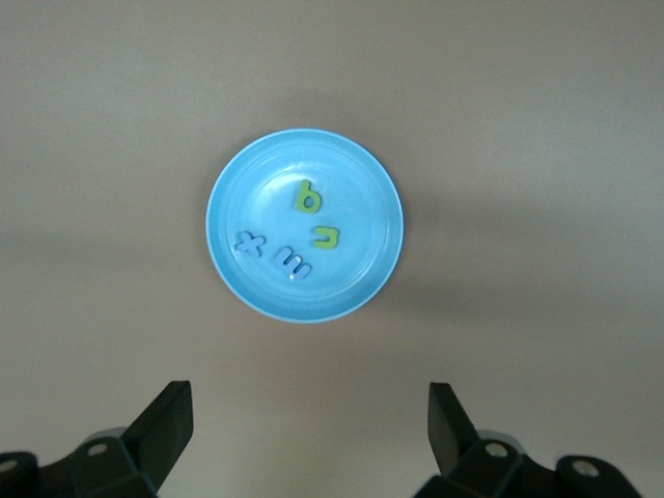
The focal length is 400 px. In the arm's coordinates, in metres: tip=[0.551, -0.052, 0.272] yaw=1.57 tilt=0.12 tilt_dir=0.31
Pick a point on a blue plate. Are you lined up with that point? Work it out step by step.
Blue plate: pixel (357, 277)
Going straight down, the gripper lands at: (316, 258)
Offset right in the image ≈ 0.044 m
Offset up in the image ≈ -0.021 m
Image right, in the arm's axes = (cos(yaw), sin(yaw)) = (cos(1.57), sin(1.57)) = (0.001, 1.000)
Image up, in the arm's axes = (-sin(yaw), cos(yaw)) = (-1.000, 0.001)
Move = offset right × image right + offset up × image up = 0.044 × (0.001, 1.000) + (-0.021) × (-1.000, 0.001) = (0.021, 0.044) m
New position = tip + move = (0.551, -0.052) + (0.021, 0.044) = (0.572, -0.008) m
Distance to move = √(0.021² + 0.044²) = 0.049 m
Lined up (within 0.02 m)? 0.049 ≥ 0.02, so no
